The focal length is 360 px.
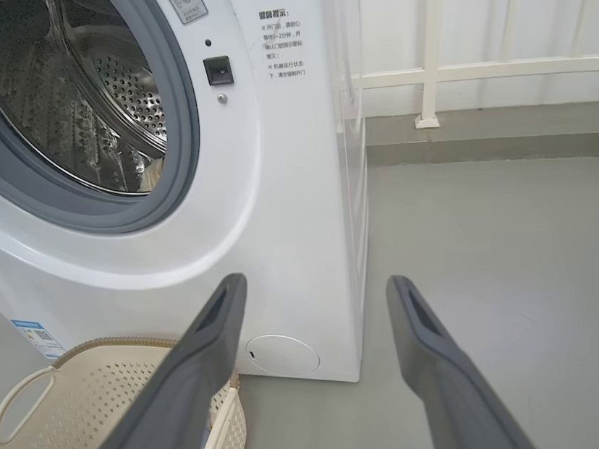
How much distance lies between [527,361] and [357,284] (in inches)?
11.57

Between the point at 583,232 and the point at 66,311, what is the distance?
92.3 centimetres

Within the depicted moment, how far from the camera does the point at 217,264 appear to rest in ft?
1.312

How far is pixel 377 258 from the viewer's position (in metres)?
0.721

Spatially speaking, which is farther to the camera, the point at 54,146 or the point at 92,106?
the point at 92,106

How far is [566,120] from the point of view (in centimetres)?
92.1

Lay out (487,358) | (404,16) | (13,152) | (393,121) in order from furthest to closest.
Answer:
(393,121), (404,16), (487,358), (13,152)

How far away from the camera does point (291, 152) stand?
1.001 ft

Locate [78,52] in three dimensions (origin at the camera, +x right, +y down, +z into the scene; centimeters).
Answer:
(-38.6, -30.2, 61.5)

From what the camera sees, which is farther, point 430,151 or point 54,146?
point 430,151

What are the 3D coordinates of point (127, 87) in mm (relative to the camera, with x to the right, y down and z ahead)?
(-307, -247, 637)

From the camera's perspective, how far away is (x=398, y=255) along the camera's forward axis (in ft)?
2.356

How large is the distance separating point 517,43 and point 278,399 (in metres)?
1.018

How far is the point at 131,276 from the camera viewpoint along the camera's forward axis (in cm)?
46.0

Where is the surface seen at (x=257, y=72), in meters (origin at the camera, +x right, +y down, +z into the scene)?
(-0.031, -0.115, 0.269)

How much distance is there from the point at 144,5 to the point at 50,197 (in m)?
0.286

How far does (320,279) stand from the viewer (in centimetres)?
39.0

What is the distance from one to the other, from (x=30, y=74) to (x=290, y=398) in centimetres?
63.5

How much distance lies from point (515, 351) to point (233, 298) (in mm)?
575

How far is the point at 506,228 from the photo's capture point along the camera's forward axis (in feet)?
2.382

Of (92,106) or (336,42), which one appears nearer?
(336,42)

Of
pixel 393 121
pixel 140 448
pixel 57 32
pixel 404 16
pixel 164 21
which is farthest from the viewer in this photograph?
pixel 393 121

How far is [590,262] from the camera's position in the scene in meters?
0.617
